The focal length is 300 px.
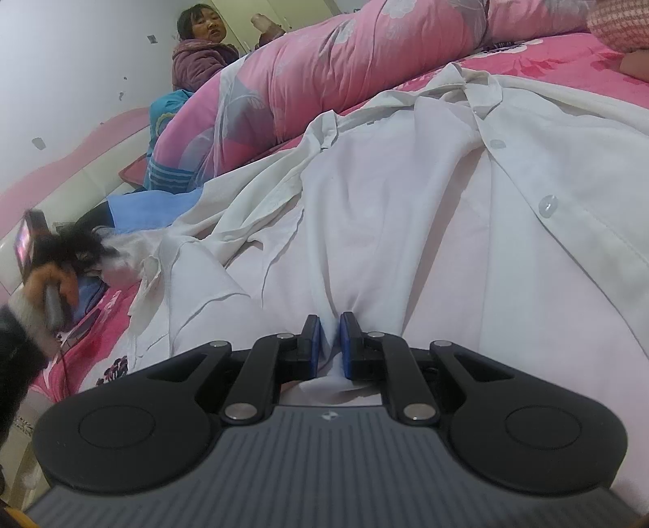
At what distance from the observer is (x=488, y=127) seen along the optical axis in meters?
0.191

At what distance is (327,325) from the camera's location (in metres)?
0.144

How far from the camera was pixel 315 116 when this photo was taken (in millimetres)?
637

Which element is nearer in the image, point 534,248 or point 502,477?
point 502,477

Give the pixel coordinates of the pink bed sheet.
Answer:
(102, 309)

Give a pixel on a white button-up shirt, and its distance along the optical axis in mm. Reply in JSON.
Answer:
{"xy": [406, 195], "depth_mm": 183}

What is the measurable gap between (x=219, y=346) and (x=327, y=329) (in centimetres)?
6.3

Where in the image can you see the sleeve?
(126,256)

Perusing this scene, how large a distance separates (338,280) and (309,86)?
0.566 metres

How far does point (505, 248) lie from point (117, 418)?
0.504 feet

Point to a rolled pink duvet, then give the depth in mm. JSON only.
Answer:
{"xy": [325, 69], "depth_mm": 564}

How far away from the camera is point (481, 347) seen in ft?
0.328

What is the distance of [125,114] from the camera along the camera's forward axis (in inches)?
49.28

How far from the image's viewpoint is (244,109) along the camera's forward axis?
2.047 ft

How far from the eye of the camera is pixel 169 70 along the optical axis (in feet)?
5.193

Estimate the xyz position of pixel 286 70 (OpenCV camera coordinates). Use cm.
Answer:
(-9.5, -41.3, 57.5)

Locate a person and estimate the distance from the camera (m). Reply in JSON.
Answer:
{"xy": [199, 53], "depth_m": 0.825}

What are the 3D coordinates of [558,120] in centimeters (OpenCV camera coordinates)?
(16.9, -10.1, 16.0)

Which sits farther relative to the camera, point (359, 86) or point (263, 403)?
point (359, 86)

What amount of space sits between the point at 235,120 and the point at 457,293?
676 mm

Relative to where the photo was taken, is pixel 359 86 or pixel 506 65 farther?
pixel 359 86

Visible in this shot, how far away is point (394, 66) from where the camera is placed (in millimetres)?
552
